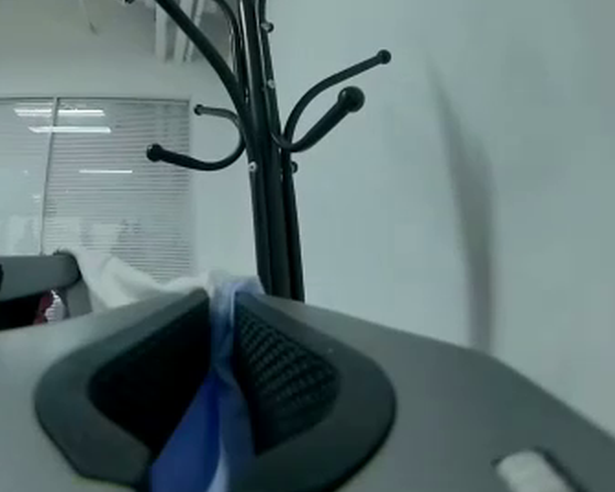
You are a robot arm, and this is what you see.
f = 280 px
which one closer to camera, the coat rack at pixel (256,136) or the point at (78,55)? coat rack at pixel (256,136)
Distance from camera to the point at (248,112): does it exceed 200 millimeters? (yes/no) yes
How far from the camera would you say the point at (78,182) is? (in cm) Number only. 148.1
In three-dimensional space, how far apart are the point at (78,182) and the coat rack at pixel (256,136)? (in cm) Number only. 196.2
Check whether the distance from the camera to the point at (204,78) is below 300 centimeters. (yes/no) yes
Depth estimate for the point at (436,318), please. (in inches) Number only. 23.2
